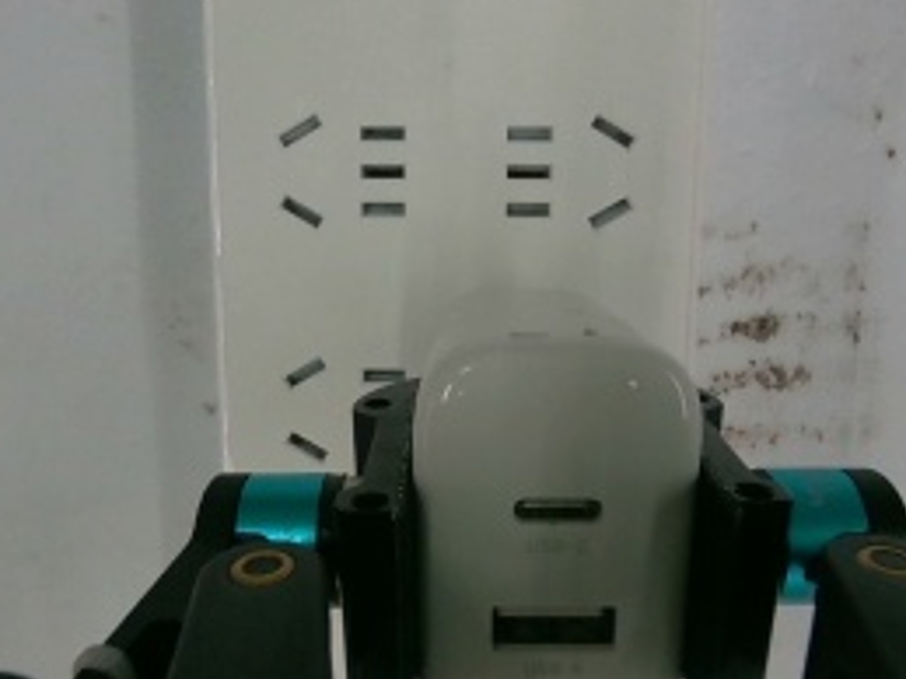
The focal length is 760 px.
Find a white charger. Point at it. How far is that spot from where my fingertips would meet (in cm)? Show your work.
Where the fingertips would meet: at (510, 442), depth ≈ 11.2 cm
White charger: at (557, 407), depth ≈ 8.0 cm
Forward = object depth - fingertip depth = 8.0 - 11.2 = -3.2 cm
Right of the fingertips ≈ 0.2 cm
Down from the fingertips ≈ -0.6 cm
Distance = √(forward² + right² + down²) = √((-3.2)² + 0.2² + (-0.6)²) = 3.3 cm
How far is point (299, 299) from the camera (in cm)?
13.5
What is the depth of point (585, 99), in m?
0.13
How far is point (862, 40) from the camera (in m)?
0.15
